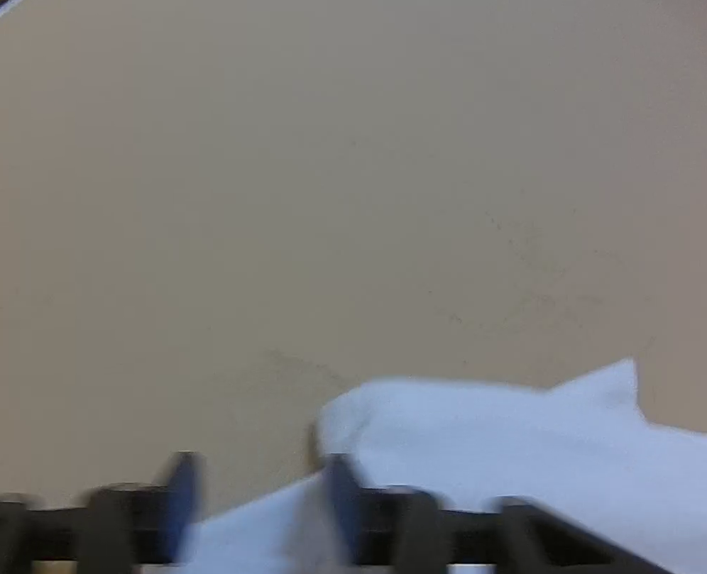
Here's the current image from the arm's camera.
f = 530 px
Please tell me the depth of point column 166, row 148 as seen from the camera. Answer in a sentence. -> The depth is 28.9 cm.
Please tell me the depth of point column 299, row 145 as seen from the camera. Answer in a sentence. -> The depth is 30.7 cm.
Please tell me the depth of point column 542, row 63 as seen from the camera. Answer in a sentence. -> The depth is 43.4 cm.
Please tell me the depth of point column 605, row 52 as seen from the camera. Answer in a sentence. -> The depth is 49.3 cm.
Please tell me the depth of point column 99, row 144 as seen from the camera. Answer in a sentence. -> The depth is 28.5 cm.
